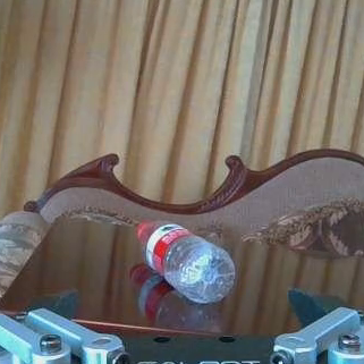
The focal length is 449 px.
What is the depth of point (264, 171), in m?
2.11
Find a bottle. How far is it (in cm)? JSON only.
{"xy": [186, 260], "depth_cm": 48.3}
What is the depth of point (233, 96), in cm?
253.3
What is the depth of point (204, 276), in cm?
47.3
